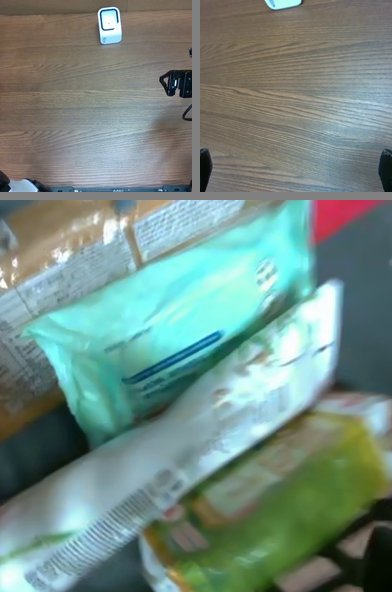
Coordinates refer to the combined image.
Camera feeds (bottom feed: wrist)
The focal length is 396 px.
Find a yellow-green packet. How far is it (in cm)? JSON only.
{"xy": [294, 495], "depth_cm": 17.5}
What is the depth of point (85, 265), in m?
0.164
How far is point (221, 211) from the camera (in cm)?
17.0
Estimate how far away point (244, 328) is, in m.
0.184
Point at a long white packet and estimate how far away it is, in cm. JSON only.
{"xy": [172, 469], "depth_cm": 16.6}
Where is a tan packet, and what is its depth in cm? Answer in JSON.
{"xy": [16, 301], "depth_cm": 15.8}
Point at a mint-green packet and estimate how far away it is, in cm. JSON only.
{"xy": [160, 325], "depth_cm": 16.9}
